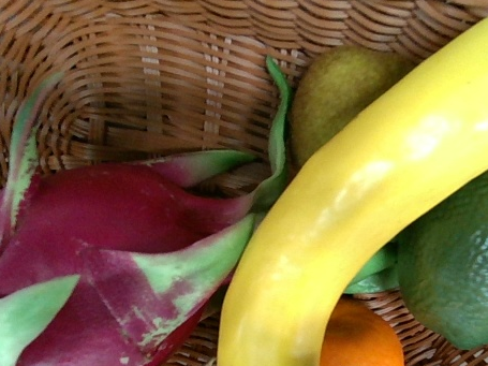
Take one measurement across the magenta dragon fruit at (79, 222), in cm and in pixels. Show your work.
Real size ~ 8.7 cm
Opposite edges: (7, 178), (207, 301)
Size in the image = sqrt((207 - 7)**2 + (301 - 178)**2) = 235 px
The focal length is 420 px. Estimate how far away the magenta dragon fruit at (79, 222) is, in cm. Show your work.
Distance = focal length * real size / size in the image = 420 * 8.7 / 235 = 15.5 cm
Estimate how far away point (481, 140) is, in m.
0.12
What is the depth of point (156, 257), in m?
0.15
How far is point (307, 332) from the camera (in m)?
0.15
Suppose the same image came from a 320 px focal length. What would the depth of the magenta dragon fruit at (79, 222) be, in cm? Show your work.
Distance = focal length * real size / size in the image = 320 * 8.7 / 235 = 11.8 cm
